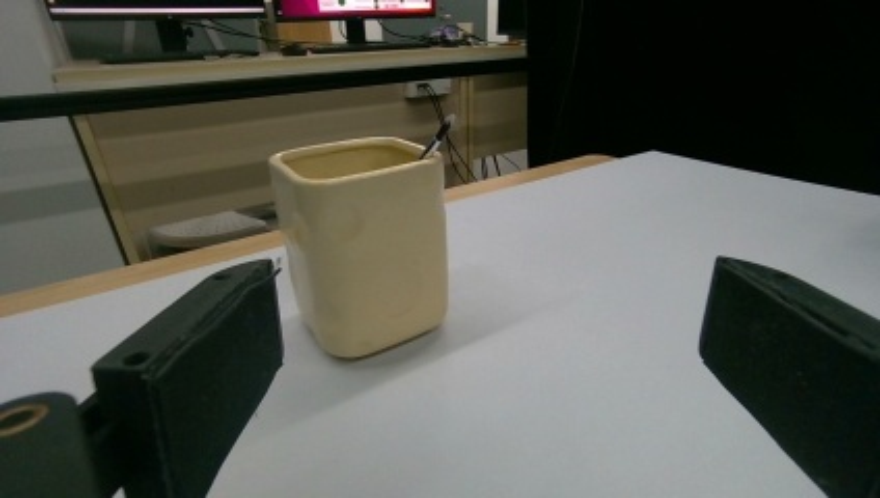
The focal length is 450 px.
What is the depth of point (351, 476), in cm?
19.4
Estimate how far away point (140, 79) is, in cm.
111.0
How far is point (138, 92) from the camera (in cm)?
91.4
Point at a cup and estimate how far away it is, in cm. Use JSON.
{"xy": [360, 243], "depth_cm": 22.8}
